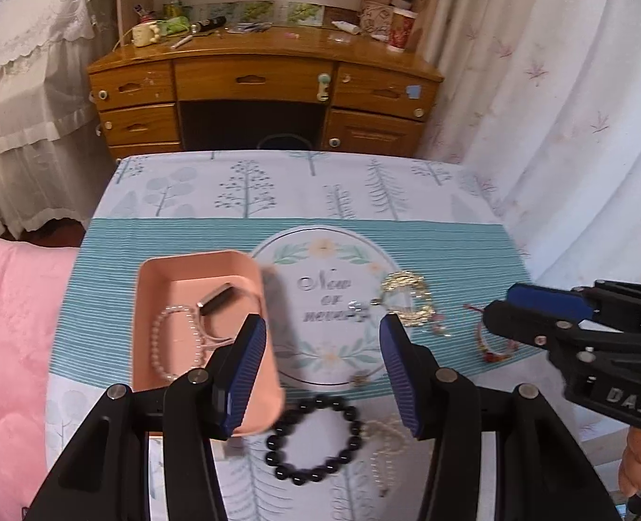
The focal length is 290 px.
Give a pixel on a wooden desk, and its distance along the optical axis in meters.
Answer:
[261, 88], 0.742 meters

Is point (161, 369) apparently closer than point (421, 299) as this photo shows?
Yes

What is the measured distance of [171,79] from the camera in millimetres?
670

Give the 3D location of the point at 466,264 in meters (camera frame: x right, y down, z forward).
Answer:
(0.207, 0.008, 0.373)

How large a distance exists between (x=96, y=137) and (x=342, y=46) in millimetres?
1002

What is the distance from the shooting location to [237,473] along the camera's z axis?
200 mm

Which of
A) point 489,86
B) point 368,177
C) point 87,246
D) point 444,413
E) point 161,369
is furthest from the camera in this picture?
point 489,86

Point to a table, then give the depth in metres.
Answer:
(284,210), 0.383 metres

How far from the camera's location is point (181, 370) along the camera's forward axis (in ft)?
0.809

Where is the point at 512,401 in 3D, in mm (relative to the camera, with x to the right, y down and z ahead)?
(57, 44, 65)

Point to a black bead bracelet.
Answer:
(315,440)

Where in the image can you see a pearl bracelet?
[176, 341]

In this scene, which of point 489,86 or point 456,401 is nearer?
point 456,401

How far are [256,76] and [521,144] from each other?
0.730 m

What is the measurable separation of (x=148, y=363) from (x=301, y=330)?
161 millimetres

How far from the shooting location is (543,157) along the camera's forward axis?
424 mm

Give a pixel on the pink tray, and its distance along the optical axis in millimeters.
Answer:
(148, 285), 263 millimeters

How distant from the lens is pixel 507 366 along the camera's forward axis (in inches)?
11.36

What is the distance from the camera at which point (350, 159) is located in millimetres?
471

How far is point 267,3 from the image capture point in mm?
857

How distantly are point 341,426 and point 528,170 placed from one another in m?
0.590

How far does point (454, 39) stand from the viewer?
64.3cm
